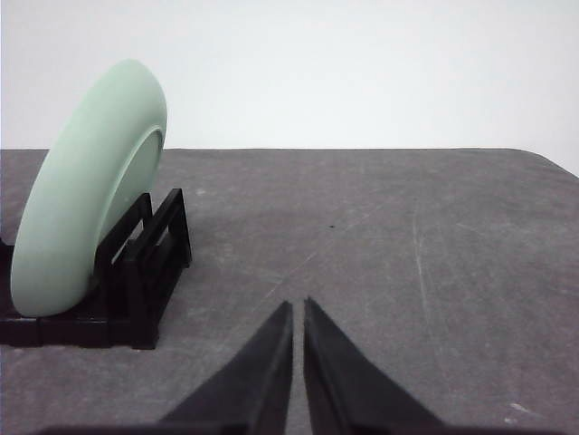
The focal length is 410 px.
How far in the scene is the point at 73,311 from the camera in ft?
0.973

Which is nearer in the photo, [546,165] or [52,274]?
[52,274]

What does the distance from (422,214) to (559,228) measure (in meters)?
0.149

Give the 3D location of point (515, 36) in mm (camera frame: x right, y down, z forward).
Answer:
(345, -284, 650)

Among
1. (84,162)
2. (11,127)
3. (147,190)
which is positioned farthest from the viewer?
(11,127)

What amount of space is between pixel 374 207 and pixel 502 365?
0.256 metres

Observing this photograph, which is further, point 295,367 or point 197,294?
point 197,294

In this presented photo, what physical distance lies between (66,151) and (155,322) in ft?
0.472

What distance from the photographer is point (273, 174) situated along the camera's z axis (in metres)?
0.611

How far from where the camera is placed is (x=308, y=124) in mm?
710

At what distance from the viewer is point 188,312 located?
336 mm

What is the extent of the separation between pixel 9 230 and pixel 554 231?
0.608m

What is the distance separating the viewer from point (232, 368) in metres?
0.085

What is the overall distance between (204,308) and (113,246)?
9.6cm

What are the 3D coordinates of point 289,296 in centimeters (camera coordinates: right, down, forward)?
(-0.7, 7.0, 35.5)

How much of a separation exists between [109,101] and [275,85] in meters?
0.474

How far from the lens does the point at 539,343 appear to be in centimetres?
30.8

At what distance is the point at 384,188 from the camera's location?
0.565m

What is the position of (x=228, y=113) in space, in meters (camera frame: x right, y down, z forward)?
(-0.118, -0.176, 0.701)

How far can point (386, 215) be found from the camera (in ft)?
1.628

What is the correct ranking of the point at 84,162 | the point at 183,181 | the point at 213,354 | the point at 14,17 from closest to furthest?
the point at 84,162
the point at 213,354
the point at 183,181
the point at 14,17

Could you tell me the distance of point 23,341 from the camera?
29.9 cm

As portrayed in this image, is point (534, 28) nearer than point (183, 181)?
No
